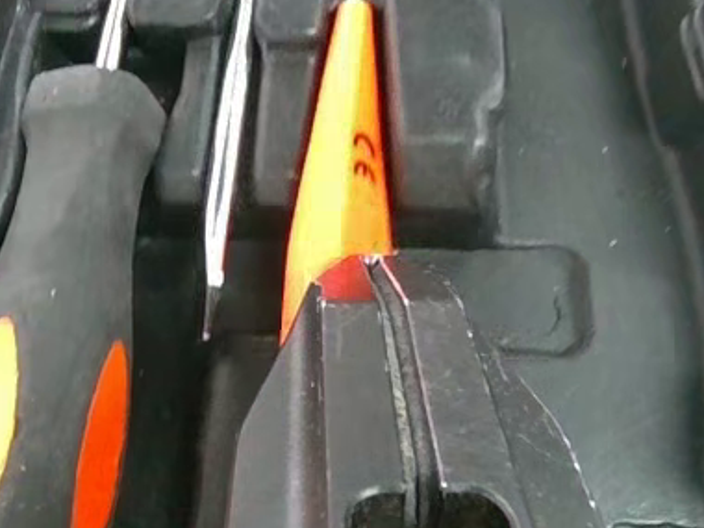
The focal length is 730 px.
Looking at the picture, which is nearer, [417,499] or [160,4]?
[417,499]

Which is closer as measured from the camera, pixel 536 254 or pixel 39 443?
pixel 39 443

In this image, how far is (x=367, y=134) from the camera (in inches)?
4.54

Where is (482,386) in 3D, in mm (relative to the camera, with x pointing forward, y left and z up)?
(79, -14, -13)

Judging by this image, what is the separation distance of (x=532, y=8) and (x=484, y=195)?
0.052m

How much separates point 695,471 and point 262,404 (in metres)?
0.073

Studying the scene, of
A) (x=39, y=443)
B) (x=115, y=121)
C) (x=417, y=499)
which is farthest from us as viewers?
(x=115, y=121)

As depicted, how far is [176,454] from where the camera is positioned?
0.111 metres

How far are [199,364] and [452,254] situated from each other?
0.047 metres

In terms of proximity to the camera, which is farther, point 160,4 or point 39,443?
point 160,4

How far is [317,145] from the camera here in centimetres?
11.4

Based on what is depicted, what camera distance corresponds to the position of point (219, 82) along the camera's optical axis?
123mm

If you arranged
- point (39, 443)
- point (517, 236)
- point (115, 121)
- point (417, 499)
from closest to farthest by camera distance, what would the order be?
point (417, 499), point (39, 443), point (115, 121), point (517, 236)

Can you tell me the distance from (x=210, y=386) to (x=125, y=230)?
27 millimetres

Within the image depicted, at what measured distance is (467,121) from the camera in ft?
0.385

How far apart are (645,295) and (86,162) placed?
94 millimetres

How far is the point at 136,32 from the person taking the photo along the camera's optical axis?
125mm

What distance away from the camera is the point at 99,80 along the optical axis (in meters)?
0.112

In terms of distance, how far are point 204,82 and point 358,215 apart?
37mm

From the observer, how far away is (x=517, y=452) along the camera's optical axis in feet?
0.218

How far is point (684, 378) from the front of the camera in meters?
0.122

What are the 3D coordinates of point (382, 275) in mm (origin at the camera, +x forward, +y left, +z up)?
(112, -5, -2)

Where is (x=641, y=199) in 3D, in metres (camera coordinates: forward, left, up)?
(0.133, -0.052, 0.012)
